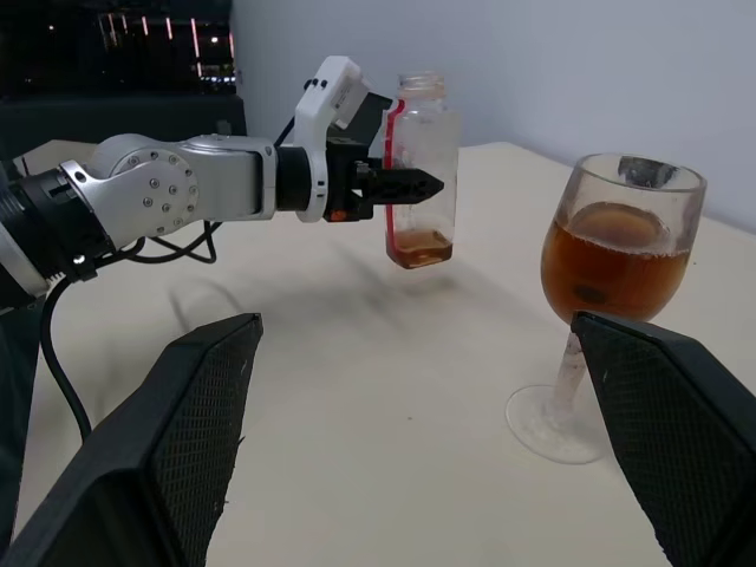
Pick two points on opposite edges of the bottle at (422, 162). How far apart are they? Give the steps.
Actual span ≈ 15.7 cm
Opposite edges: (422, 73), (422, 266)
Apparent span = 266 - 73 = 193 px
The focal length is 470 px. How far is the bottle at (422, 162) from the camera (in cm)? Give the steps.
Depth = focal length · actual span / apparent span = 470 · 15.7 / 193 = 38.2 cm
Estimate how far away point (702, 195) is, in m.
0.19
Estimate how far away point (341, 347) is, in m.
0.35
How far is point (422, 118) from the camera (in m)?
0.35
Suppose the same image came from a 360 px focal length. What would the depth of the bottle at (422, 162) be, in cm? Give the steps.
Depth = focal length · actual span / apparent span = 360 · 15.7 / 193 = 29.3 cm
